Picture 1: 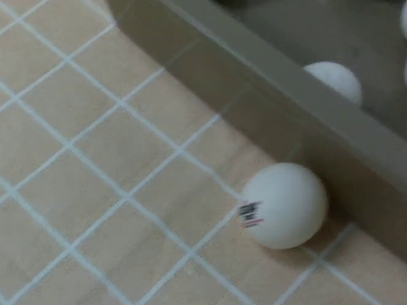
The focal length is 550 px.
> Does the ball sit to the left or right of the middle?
Right
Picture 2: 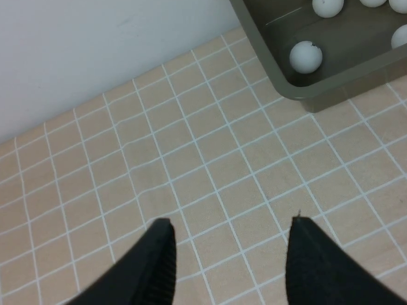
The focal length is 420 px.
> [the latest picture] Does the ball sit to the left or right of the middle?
Right
